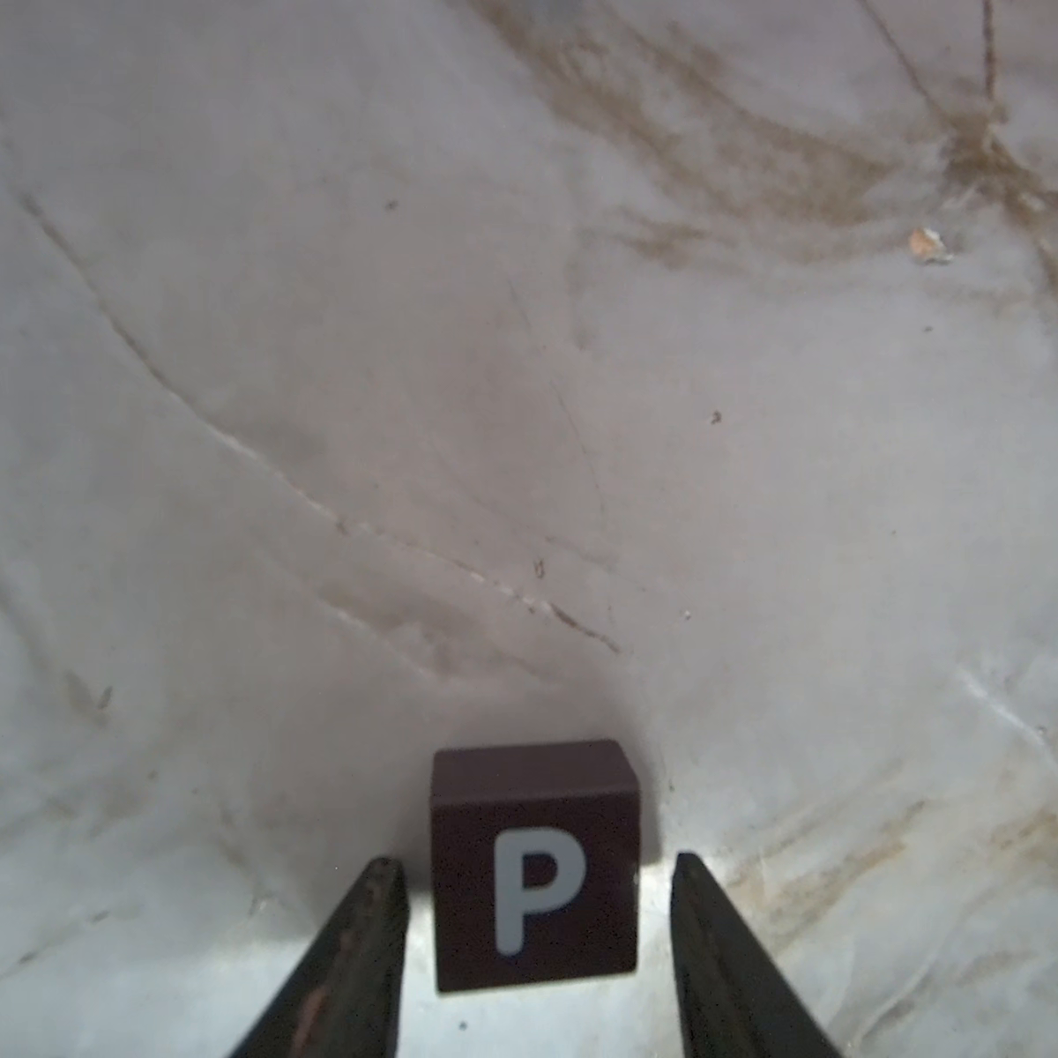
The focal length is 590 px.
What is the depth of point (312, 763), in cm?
9.0
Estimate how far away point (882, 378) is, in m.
0.093
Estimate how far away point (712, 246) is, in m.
0.087
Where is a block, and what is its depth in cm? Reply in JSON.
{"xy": [535, 809], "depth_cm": 8.0}
